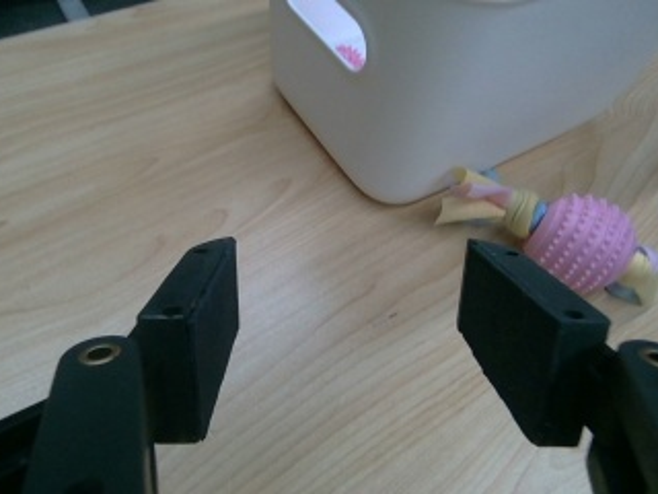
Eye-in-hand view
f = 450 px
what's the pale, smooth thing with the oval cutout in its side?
it's a plastic storage bin with a handle hole.
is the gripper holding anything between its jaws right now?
no, the jaws are open and empty
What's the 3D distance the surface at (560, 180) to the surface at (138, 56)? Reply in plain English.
From the surface at (560, 180) to the surface at (138, 56) it is 34.3 cm.
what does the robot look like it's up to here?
it looks like it's tidying up, probably picking up a toy to put in a container.
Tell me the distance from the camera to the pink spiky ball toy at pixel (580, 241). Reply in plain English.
As far as I can tell, the pink spiky ball toy at pixel (580, 241) is 24.9 cm from the camera.
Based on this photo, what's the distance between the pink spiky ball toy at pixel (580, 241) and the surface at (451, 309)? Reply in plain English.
distance from the pink spiky ball toy at pixel (580, 241) to the surface at (451, 309) is roughly 7.9 cm
